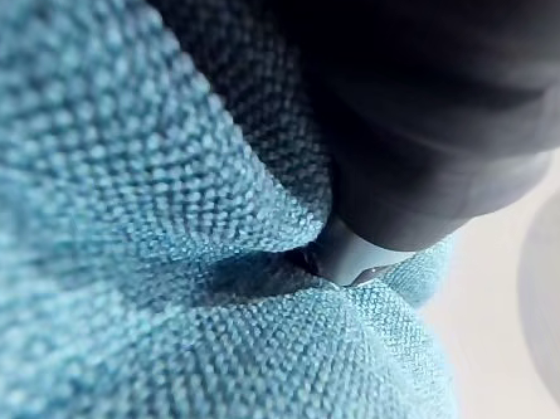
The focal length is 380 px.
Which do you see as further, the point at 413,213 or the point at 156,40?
the point at 413,213

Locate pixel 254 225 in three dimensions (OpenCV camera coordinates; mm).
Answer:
(-5, 3, 76)

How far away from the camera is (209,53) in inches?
2.61

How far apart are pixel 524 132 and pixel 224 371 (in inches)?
2.78

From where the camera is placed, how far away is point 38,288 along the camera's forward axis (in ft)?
0.210

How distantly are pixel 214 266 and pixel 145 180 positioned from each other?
0.023 m

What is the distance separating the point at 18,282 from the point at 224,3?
0.055m

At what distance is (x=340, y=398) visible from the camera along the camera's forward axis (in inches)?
2.82

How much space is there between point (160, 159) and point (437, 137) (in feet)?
0.157

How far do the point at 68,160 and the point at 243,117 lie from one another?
3.0cm

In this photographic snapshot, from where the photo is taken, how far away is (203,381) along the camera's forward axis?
7.2cm

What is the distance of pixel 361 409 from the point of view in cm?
7.2

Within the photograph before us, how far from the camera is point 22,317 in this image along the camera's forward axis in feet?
0.202

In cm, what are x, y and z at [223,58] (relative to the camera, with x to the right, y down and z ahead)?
(-1.0, -2.7, 6.8)

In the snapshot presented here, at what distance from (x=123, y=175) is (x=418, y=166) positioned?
5.4cm

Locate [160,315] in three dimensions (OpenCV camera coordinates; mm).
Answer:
(-24, 21, 78)

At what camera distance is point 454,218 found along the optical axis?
79 millimetres

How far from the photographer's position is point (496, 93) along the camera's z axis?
0.199ft

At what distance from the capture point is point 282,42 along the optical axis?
7.1 cm
